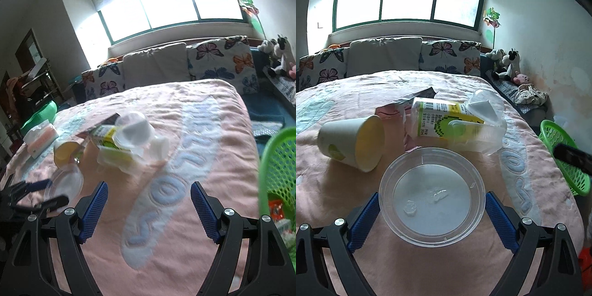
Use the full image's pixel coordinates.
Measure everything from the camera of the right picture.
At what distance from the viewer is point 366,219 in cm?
7.5

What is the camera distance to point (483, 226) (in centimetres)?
14.4

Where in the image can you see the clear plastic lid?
(432,197)

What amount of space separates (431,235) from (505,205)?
121mm

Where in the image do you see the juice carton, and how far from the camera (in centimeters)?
(444, 120), 20.2 centimeters

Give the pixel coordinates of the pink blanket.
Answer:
(307, 193)

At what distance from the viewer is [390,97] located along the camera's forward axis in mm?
301

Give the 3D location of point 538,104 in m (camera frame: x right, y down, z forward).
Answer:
(0.725, -0.339, 0.849)

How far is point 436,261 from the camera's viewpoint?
0.354ft

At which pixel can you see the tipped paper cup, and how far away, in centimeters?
(353,142), 12.1 centimeters

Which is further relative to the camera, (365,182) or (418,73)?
(418,73)

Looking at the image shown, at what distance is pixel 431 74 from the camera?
1.504 ft

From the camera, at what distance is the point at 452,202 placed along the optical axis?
0.381 ft

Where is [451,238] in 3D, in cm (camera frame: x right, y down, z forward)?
(0.7, 7.3, 9.7)

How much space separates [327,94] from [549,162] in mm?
626

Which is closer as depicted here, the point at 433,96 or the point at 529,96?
the point at 433,96

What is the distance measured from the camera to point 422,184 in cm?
12.1

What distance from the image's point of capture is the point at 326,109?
0.248m

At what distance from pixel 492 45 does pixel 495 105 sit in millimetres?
1667

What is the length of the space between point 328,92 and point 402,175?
42.7cm

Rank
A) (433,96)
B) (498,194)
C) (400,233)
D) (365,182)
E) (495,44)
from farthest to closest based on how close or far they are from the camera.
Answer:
(495,44) > (433,96) > (498,194) > (365,182) > (400,233)
